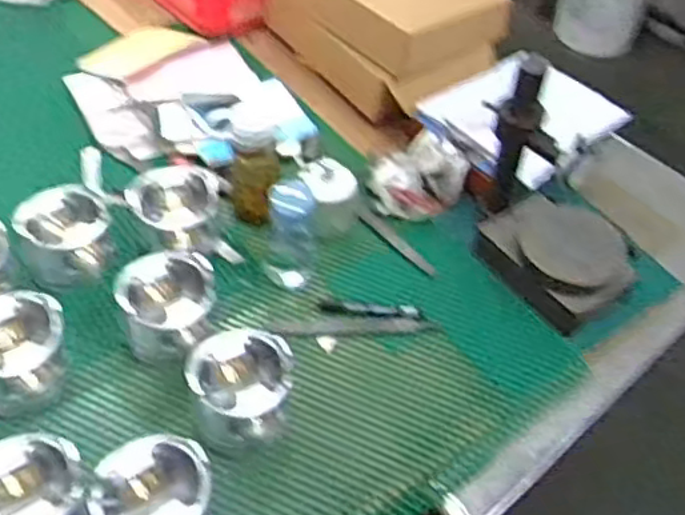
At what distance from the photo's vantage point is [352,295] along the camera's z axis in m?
1.111

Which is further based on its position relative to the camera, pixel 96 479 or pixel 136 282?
pixel 136 282

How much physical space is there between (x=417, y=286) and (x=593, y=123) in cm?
60.5

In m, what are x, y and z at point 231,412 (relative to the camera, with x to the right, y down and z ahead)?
(-0.126, 0.174, 0.883)

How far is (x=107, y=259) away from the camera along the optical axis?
3.531 ft

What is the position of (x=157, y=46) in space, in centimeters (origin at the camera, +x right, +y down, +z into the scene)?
(-35.1, -40.2, 142.0)

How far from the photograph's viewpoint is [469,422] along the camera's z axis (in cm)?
105.7

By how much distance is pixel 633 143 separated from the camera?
146.4 cm

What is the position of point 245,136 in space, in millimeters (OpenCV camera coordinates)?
(-140, -175, 1094)

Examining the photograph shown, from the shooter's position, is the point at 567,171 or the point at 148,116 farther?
the point at 148,116

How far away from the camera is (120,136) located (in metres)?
1.281

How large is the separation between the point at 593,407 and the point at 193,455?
0.553 meters

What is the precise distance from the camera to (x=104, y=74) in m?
1.378

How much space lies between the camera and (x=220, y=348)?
3.003 ft

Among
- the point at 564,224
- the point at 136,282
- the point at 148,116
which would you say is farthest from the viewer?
the point at 148,116

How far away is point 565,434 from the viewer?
103.0 cm

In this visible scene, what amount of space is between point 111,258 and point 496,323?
1.802 ft

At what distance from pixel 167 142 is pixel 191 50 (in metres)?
0.274

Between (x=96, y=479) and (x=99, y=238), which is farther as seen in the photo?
(x=99, y=238)

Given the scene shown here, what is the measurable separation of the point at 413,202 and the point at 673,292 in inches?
17.57

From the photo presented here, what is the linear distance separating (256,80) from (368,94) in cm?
21.2

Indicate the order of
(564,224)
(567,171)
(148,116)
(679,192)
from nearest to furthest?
(567,171) < (564,224) < (148,116) < (679,192)

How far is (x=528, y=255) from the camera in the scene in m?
1.087
